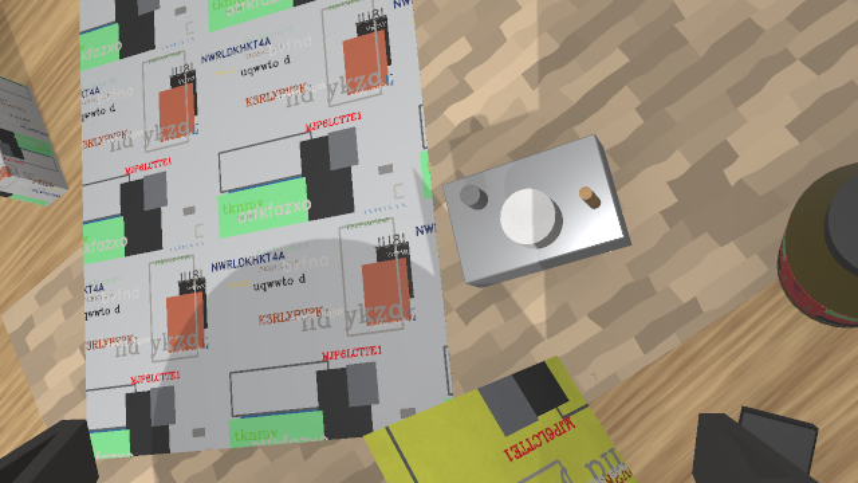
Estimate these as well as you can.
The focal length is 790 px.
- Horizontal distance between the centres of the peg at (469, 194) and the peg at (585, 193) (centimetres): 4.9 centimetres
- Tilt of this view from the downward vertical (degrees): 23 degrees
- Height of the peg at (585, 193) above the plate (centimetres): 2.0 centimetres
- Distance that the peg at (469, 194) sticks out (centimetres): 1.1 centimetres
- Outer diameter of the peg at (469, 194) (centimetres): 0.9 centimetres
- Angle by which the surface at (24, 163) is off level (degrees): 90 degrees
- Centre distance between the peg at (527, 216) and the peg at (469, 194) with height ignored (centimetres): 2.7 centimetres
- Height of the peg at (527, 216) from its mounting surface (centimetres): 1.4 centimetres
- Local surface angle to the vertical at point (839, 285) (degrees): 27 degrees
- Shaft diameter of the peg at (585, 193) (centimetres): 0.5 centimetres
